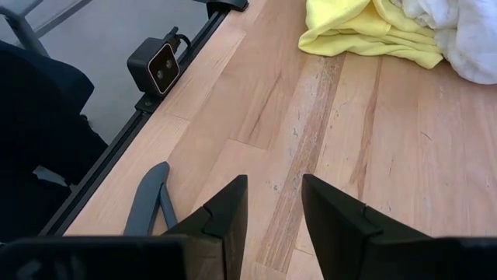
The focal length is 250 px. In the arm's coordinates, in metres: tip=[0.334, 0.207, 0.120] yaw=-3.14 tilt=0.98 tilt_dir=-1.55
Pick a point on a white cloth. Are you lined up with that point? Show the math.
White cloth: at (461, 19)
Going straight down, the gripper lands at: (266, 248)
Gap right in the picture ≈ 0.221 m
Gap up in the picture ≈ 0.222 m
Picture right, in the arm's axes = (cos(yaw), sin(yaw)) = (cos(-3.14), sin(-3.14)) = (-1.000, -0.002)
Picture up, in the arm's axes = (-sin(yaw), cos(yaw)) = (0.002, -1.000)
Move = gap right * picture right + gap up * picture up = 0.221 * (-1.000, -0.002) + 0.222 * (0.002, -1.000) = (-0.221, -0.222) m
New position = tip + move = (0.334, 0.207) + (-0.221, -0.222) = (0.113, -0.015) m
Distance to move = sqrt((-0.221)^2 + (-0.222)^2) = 0.313 m
Lined up (within 0.02 m)? 0.313 >= 0.02, so no
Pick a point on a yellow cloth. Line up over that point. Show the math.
Yellow cloth: at (365, 27)
Going straight down, the gripper lands at: (266, 248)
Gap right in the picture ≈ 0.132 m
Gap up in the picture ≈ 0.252 m
Picture right, in the arm's axes = (cos(yaw), sin(yaw)) = (cos(-3.14), sin(-3.14)) = (-1.000, -0.002)
Picture up, in the arm's axes = (-sin(yaw), cos(yaw)) = (0.002, -1.000)
Move = gap right * picture right + gap up * picture up = 0.132 * (-1.000, -0.002) + 0.252 * (0.002, -1.000) = (-0.131, -0.252) m
New position = tip + move = (0.334, 0.207) + (-0.131, -0.252) = (0.203, -0.045) m
Distance to move = sqrt((-0.131)^2 + (-0.252)^2) = 0.284 m
Lined up already (within 0.02 m)? 0.284 >= 0.02, so no
